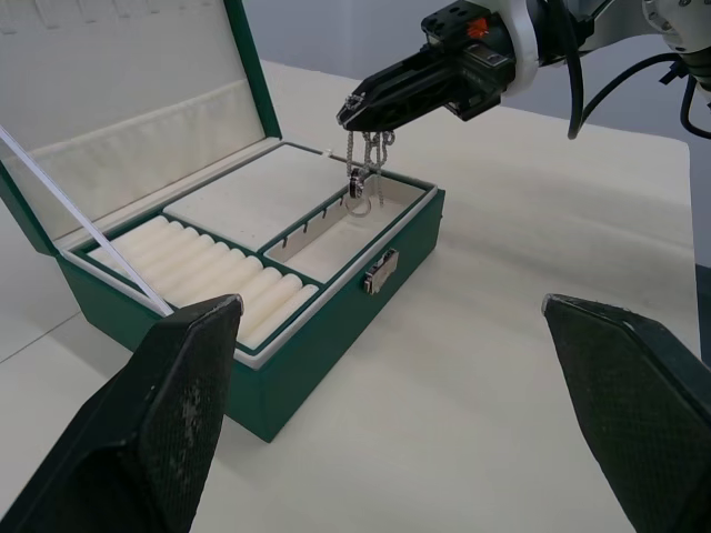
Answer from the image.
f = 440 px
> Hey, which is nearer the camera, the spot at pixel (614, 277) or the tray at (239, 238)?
the tray at (239, 238)
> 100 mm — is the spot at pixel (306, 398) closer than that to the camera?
no
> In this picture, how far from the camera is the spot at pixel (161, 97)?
32 cm
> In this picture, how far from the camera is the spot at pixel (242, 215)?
31 cm
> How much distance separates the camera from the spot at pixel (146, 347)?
7 cm
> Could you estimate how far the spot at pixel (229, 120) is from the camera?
37 cm
